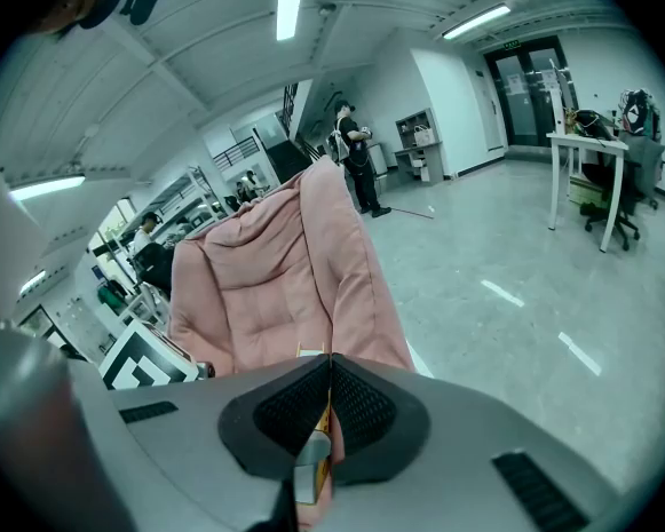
please estimate depth for the spot at pixel (414, 288)
Use m. Leave out the unit.
1.08
please estimate depth for the spot at pixel (371, 196)
Use m. Leave out the unit.
2.36
please estimate depth for the spot at pixel (251, 191)
Use m. Leave out the unit.
3.84
please estimate depth for the spot at pixel (409, 172)
Use m. Leave out the unit.
3.09
please estimate depth for the spot at pixel (450, 231)
Use m. Leave out the unit.
1.41
please estimate depth for the spot at pixel (219, 287)
Use m. Leave out the unit.
0.50
